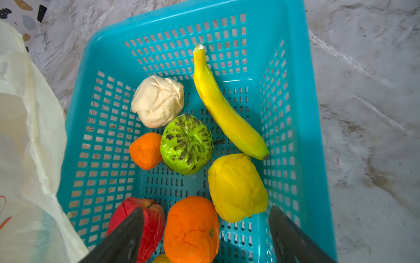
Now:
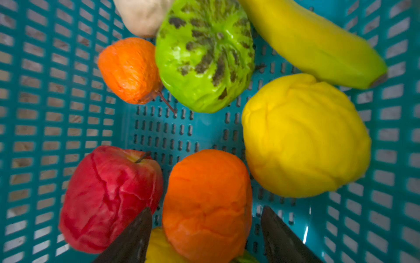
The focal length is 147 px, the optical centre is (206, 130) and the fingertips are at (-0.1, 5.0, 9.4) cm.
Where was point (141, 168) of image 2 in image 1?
[151, 210]
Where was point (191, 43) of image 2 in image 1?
[176, 147]
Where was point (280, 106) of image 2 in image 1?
[219, 173]
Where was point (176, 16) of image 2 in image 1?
[169, 133]
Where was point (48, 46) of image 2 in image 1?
[94, 133]
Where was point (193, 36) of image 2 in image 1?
[177, 142]
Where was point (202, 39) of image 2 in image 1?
[181, 143]
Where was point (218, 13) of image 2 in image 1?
[189, 129]
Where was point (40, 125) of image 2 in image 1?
[85, 180]
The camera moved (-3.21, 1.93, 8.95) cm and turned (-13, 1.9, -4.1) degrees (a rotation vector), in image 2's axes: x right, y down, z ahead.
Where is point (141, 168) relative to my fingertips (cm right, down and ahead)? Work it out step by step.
In image 1: (151, 210)
Lens distortion: small
Corrected for the turn = (151, 210) rotated by (13, -1.9, 4.1) degrees = (146, 168)
Parallax in x = 146 - 141 = 5 px, too small to triangulate
Estimated depth ≈ 11.4 cm
Right of the camera ≈ -5.0 cm
Down from the camera ≈ 2.7 cm
Offset = (right, down, depth) - fingertips = (-5.0, 2.7, 11.4) - (-0.1, 5.0, 9.4) = (-4.9, -2.3, 2.0) cm
Between the fingers? no
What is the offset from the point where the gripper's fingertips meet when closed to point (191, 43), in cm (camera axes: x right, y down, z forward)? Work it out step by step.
In image 1: (176, 147)
Lens distortion: small, but non-square pixels can throw off triangulation
Estimated depth ≈ 7.7 cm
Right of the camera ≈ -0.8 cm
Down from the camera ≈ -4.3 cm
Offset = (right, down, depth) - fingertips = (-0.8, -4.3, 7.7) - (-0.1, 5.0, 9.4) = (-0.7, -9.3, -1.7) cm
Between the fingers? no
